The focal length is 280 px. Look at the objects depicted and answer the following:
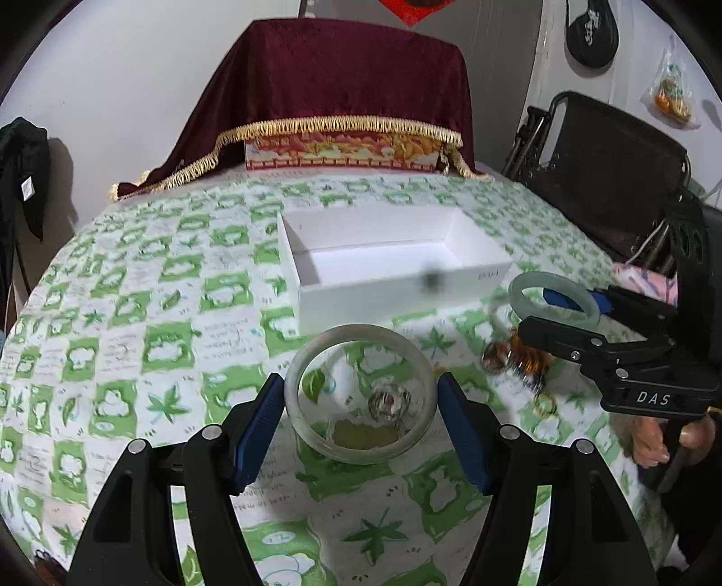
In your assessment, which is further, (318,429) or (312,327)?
(312,327)

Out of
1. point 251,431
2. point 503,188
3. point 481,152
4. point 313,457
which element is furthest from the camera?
point 481,152

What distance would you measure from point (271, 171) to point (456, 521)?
55.8cm

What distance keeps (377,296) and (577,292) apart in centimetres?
14.9

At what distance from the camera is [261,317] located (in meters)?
0.19

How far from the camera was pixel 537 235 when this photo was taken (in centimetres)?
39.2

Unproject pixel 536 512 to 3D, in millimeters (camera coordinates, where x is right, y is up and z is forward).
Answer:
(106, -125, 108)

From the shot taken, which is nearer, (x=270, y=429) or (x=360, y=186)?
(x=270, y=429)

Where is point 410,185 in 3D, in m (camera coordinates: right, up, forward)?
(0.082, 0.203, 0.433)

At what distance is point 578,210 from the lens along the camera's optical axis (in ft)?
1.82

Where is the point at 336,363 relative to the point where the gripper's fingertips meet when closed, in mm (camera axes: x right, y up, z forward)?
(-16, -3, 46)

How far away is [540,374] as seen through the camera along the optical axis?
0.580 ft

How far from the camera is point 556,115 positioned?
22.59 inches

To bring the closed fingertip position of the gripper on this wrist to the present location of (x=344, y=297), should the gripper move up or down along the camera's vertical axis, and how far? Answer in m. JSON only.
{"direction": "up", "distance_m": 0.041}

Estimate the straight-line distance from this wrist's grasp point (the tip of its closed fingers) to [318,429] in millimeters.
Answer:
42

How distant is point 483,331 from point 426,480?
13.2 cm

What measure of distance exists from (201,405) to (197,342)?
4.9 cm

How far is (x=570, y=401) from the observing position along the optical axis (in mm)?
169

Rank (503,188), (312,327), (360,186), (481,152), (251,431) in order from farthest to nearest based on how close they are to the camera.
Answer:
1. (481,152)
2. (503,188)
3. (360,186)
4. (312,327)
5. (251,431)

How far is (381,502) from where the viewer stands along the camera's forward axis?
11.6cm

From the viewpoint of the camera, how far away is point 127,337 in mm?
155

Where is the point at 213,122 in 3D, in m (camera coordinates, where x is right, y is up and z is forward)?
(-0.260, 0.323, 0.355)

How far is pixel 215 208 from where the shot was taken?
31.2 centimetres

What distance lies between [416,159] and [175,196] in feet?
1.55

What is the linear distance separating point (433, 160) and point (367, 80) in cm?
23.0

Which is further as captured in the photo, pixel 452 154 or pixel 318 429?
pixel 452 154

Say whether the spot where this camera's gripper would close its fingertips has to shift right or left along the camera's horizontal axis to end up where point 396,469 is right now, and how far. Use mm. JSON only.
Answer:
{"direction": "right", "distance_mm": 19}
